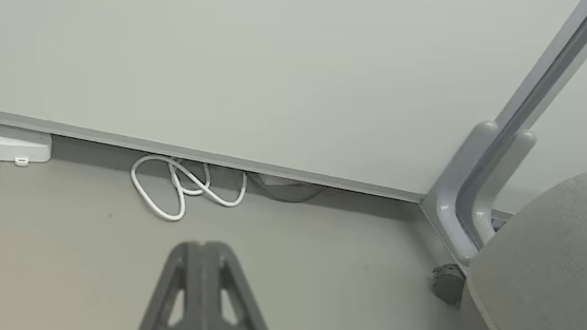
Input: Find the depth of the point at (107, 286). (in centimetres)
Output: Close to 62.2 cm.
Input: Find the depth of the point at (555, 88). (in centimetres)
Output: Close to 87.2 cm.
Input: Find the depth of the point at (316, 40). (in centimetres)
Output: Close to 74.5 cm.
